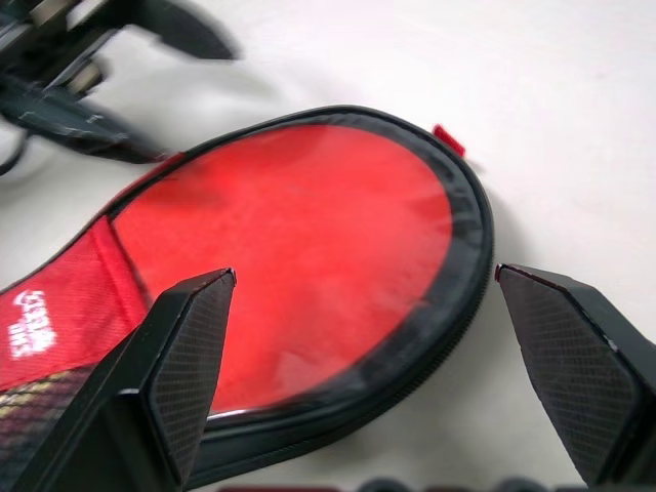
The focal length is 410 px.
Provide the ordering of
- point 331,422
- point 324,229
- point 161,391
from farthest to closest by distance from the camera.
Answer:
point 324,229 > point 331,422 > point 161,391

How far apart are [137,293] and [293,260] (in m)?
0.062

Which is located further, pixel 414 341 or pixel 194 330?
pixel 414 341

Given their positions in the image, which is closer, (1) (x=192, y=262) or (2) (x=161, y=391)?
(2) (x=161, y=391)

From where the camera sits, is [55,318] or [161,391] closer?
[161,391]

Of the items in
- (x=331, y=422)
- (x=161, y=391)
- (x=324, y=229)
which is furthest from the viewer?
(x=324, y=229)

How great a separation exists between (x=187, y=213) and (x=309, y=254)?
0.063 meters

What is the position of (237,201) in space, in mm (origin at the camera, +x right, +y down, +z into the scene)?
(-39, -20, 185)

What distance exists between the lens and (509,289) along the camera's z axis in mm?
99

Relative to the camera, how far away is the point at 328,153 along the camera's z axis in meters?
0.193

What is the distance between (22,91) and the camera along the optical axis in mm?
163

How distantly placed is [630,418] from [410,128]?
6.17 inches

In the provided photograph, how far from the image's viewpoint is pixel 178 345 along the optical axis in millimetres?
68

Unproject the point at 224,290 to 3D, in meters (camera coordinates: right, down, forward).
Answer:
(-0.023, 0.011, 0.097)

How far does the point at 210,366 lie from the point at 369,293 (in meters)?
0.072

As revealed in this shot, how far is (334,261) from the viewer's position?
6.06 inches

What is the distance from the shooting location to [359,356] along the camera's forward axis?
0.129 m

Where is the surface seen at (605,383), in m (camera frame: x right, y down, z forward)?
(0.045, 0.022, 0.064)

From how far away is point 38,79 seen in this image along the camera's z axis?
16.8 centimetres

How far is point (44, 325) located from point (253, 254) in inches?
3.28

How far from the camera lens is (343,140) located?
0.643ft

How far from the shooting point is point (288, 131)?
0.207 metres

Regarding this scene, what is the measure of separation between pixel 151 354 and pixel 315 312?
0.269 ft
